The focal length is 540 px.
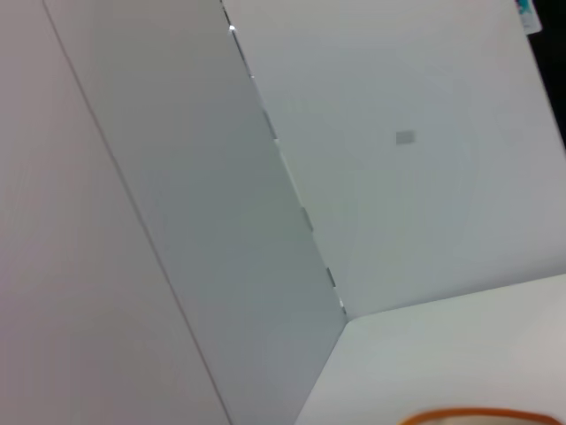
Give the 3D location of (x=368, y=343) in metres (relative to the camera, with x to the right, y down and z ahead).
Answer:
(0.140, 0.197, 0.830)

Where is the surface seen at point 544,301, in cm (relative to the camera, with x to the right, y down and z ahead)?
(36.4, 11.8, 74.1)

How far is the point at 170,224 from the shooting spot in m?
0.600

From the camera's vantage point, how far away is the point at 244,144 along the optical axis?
2.674 feet

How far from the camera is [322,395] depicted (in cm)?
73.1

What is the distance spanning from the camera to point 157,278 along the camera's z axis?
0.554 meters

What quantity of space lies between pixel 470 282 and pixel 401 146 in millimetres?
244

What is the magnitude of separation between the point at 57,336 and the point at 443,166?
621 mm

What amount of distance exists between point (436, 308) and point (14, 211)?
2.106 ft

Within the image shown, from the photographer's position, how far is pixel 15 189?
0.438 meters

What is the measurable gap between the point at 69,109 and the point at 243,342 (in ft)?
1.077

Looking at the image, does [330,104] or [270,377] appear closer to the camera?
[270,377]

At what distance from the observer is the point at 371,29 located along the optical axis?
83.1 cm

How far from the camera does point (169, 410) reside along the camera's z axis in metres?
0.511

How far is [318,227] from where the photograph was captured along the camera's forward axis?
0.936 metres

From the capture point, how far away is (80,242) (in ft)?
1.571

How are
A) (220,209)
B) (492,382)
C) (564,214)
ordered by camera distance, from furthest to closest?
1. (564,214)
2. (220,209)
3. (492,382)

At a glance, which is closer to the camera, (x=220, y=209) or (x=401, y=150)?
(x=220, y=209)

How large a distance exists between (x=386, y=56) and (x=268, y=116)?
215 millimetres

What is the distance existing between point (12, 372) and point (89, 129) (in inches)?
9.64

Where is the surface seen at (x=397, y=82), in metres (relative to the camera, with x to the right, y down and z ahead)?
(0.186, -0.204, 0.837)

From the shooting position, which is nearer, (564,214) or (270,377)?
(270,377)

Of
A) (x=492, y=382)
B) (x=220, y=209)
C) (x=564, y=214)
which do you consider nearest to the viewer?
(x=492, y=382)
